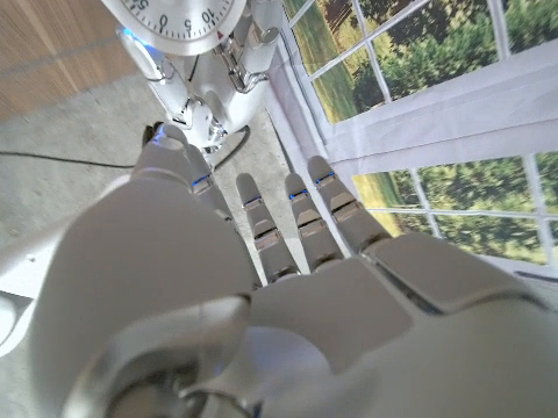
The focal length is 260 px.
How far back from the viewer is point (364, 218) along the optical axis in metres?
0.11

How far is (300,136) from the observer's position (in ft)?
2.85

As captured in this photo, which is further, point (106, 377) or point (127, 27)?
point (127, 27)

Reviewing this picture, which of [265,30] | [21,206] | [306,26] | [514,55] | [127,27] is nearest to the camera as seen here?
[127,27]

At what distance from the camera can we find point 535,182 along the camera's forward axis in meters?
0.47

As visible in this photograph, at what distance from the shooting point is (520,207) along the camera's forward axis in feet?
1.67

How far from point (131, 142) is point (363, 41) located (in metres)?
0.71

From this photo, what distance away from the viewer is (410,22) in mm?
481

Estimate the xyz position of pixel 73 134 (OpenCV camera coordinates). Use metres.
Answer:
(-0.618, -0.207, 0.754)

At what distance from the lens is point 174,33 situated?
0.448ft

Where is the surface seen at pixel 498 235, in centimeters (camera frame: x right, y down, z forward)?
(45.4, 5.1, 56.8)

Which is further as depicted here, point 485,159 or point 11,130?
point 11,130

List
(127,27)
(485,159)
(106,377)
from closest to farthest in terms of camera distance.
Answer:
(106,377) < (127,27) < (485,159)

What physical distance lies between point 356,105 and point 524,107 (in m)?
0.31

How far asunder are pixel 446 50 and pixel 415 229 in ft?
1.32

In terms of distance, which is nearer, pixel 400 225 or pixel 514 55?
pixel 514 55

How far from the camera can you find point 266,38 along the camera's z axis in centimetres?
17.9

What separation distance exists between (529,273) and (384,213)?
320 millimetres

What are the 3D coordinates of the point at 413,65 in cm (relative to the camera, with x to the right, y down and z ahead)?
(25.3, -25.0, 51.5)

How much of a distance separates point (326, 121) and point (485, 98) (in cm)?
36.7

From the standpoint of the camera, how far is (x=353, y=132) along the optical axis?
0.70 metres

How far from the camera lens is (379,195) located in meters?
0.75

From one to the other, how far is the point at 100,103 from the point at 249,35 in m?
0.82
